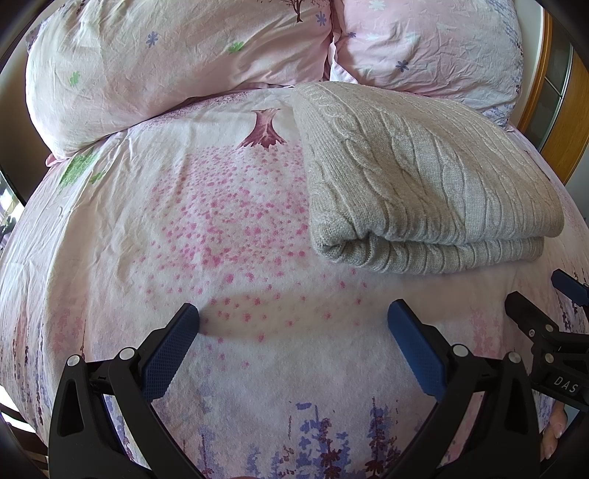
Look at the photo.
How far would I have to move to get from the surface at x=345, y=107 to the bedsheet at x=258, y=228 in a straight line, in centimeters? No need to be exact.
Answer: approx. 9 cm
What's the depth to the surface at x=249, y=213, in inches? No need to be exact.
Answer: approx. 6 in
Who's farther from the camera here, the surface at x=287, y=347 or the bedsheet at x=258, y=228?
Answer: the bedsheet at x=258, y=228
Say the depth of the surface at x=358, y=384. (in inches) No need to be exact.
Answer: approx. 4 in
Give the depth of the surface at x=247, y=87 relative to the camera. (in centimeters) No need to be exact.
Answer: approx. 27 cm
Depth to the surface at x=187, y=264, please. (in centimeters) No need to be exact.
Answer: approx. 13 cm
